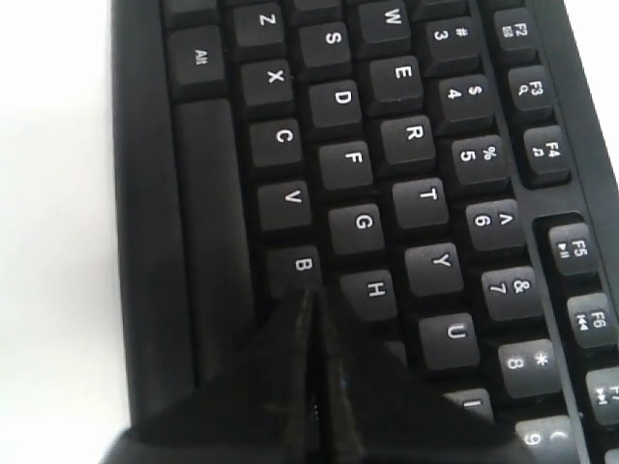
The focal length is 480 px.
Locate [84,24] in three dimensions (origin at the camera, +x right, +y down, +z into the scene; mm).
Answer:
(-77, -64, 165)

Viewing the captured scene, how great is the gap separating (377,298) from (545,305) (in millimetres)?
45

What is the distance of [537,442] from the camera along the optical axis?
0.12 meters

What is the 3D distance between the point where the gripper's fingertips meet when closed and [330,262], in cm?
2.4

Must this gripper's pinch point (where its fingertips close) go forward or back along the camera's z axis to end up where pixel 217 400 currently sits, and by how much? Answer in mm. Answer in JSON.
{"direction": "back", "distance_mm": 55}

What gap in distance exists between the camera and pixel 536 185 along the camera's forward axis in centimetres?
13.7

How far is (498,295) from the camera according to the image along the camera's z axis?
0.13 m

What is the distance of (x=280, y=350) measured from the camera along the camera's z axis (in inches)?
3.25

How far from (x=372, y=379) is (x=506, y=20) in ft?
0.40

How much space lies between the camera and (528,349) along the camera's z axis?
0.12 meters

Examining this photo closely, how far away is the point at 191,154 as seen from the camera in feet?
0.46

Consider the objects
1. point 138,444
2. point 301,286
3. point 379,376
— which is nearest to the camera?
point 138,444

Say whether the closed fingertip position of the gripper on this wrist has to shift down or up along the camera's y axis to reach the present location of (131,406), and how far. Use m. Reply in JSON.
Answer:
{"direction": "down", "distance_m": 0.020}

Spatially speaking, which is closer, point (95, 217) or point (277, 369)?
point (277, 369)

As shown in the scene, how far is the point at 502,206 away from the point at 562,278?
0.081ft

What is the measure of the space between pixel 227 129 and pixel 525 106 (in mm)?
86

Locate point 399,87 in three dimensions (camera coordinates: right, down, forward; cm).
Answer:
(2.7, -3.7, 14.1)

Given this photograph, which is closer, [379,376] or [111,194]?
[379,376]

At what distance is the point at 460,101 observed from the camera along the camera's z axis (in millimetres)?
140

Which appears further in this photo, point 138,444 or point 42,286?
point 42,286

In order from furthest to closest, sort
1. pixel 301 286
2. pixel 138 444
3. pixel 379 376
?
pixel 301 286 > pixel 379 376 > pixel 138 444

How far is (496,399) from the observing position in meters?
0.12

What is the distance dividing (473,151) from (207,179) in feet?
0.25

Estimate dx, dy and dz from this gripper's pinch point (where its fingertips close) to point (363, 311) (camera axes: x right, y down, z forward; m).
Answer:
(0.013, -0.007, 0.008)

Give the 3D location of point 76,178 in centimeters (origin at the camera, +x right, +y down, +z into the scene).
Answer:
(-7.4, -1.1, 15.3)

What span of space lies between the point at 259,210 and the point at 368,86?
0.05m

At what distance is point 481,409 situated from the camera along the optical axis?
0.403 ft
